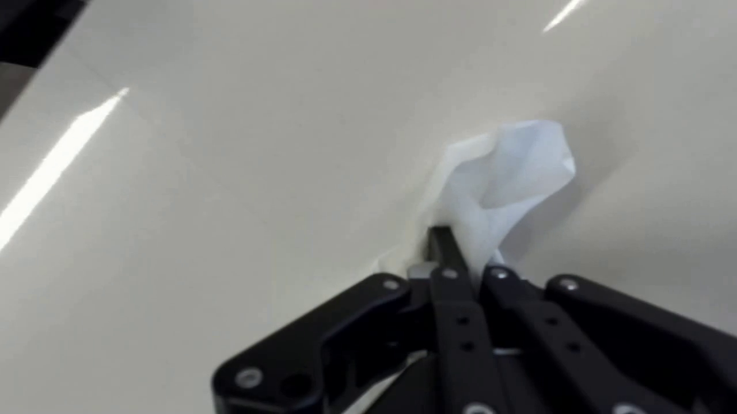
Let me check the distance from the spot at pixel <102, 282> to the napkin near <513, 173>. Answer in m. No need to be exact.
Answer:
About 0.18 metres.
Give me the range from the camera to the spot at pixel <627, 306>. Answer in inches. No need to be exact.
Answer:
It's about 4 inches away.
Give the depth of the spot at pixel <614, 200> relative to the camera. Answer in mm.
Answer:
Somewhere near 168 millimetres.
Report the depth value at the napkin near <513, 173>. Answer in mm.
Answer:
The depth is 159 millimetres.
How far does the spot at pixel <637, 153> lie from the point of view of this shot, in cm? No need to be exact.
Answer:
Its depth is about 16 centimetres.
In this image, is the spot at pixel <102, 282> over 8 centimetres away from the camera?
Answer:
yes
